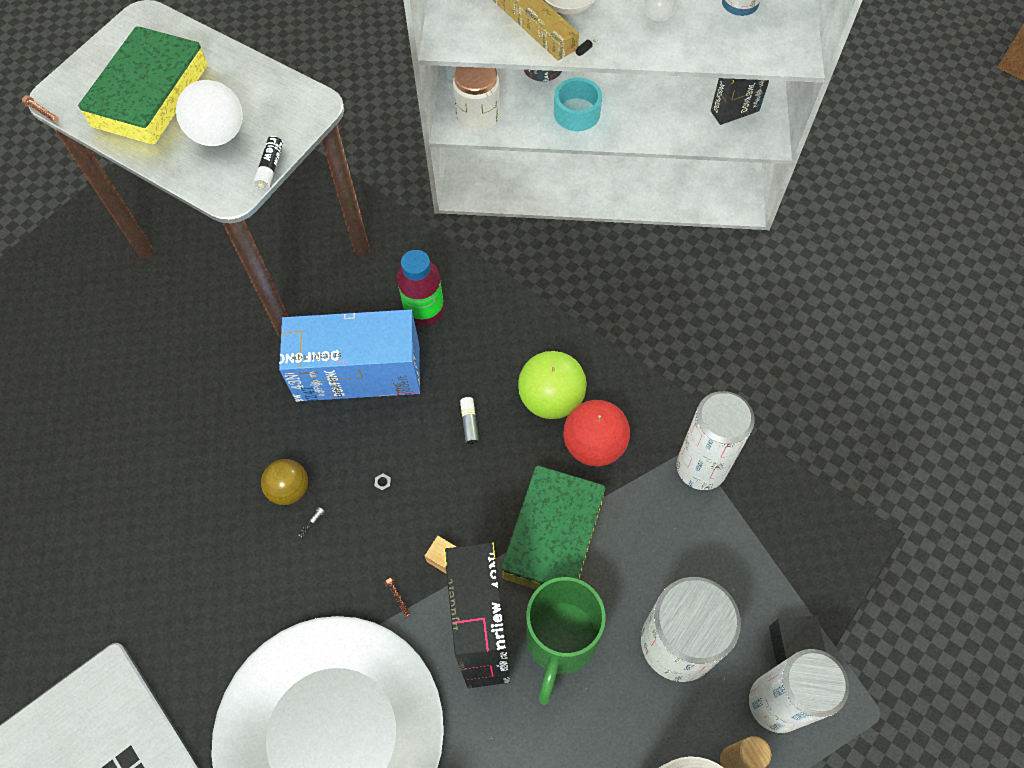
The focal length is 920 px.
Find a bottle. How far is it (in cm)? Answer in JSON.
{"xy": [420, 288], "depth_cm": 98.0}
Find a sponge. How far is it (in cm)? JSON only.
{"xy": [143, 84], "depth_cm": 84.1}
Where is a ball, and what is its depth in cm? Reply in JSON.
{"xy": [209, 113], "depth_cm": 79.9}
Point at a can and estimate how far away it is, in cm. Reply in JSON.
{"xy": [690, 629], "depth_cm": 78.2}
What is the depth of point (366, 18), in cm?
223.1
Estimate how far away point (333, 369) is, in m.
0.94
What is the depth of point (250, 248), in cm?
87.2
